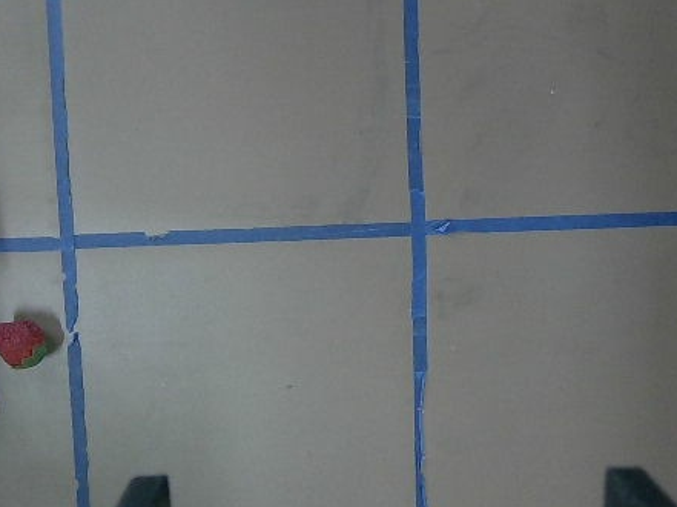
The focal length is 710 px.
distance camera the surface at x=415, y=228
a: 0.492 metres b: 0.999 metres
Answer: a
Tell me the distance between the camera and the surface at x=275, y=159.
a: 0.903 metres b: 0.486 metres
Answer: b
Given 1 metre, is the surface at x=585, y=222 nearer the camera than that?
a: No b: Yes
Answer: b
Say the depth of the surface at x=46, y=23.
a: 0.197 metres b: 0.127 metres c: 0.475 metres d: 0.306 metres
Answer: c
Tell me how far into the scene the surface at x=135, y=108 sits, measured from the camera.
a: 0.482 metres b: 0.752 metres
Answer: a
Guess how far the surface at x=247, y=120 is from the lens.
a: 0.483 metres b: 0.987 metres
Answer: a
